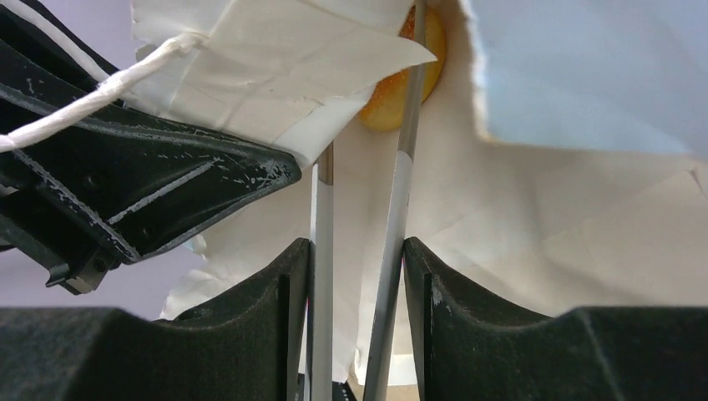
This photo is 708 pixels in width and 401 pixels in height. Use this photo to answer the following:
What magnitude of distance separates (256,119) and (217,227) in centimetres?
7.1

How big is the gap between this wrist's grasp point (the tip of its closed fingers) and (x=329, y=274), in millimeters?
19

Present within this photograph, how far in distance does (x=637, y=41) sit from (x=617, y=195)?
2.85 inches

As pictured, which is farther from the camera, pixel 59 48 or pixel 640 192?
pixel 640 192

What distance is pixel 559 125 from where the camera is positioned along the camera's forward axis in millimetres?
195

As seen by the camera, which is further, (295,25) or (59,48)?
(59,48)

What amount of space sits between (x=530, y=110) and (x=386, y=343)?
0.16 meters

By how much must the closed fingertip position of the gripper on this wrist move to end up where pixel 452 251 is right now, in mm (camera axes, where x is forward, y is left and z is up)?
(106, -67, -17)

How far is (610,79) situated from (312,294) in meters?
0.17

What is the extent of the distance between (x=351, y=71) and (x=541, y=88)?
138 mm

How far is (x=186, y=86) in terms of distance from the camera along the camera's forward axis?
12.1cm

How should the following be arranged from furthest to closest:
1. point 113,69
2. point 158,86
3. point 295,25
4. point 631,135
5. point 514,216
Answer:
1. point 514,216
2. point 631,135
3. point 113,69
4. point 158,86
5. point 295,25

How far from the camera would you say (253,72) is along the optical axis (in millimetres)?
113

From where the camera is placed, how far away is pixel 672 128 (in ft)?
0.51

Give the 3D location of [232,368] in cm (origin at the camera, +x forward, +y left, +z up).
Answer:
(5.9, 2.1, -2.7)

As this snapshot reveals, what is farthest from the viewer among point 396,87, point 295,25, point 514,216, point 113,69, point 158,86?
point 396,87

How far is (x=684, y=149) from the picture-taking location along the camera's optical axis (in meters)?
0.15

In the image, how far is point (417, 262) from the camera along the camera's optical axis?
0.11 meters

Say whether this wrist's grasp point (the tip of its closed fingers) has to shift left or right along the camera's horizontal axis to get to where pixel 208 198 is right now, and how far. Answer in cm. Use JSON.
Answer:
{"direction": "left", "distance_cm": 6.4}

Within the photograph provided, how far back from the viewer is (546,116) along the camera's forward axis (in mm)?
201

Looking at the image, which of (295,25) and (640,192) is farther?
(640,192)

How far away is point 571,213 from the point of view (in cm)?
18.9

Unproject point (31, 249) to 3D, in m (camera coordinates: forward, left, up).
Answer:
(0.131, 0.121, -0.016)

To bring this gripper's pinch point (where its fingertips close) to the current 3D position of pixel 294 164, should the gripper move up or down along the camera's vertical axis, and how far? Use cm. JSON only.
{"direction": "up", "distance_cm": 3.2}

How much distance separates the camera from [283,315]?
94mm

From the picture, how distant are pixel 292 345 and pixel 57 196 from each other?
10.2 cm

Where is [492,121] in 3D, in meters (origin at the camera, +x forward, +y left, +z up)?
(0.231, -0.084, 0.054)
